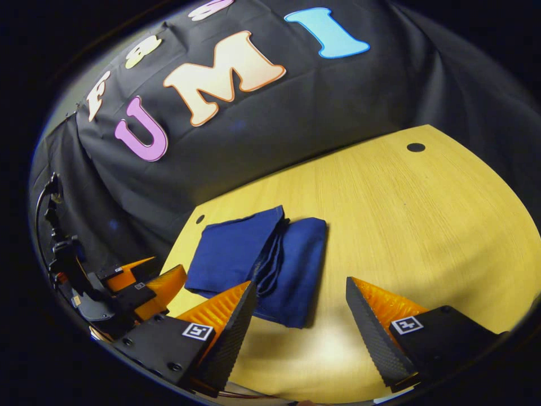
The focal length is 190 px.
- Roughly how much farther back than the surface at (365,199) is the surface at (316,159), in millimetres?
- 239 mm
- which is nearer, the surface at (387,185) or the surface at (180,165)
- the surface at (387,185)
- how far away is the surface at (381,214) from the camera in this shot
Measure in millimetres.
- 307 mm
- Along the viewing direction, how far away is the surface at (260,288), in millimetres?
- 276 mm
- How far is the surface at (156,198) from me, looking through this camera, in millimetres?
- 872 mm
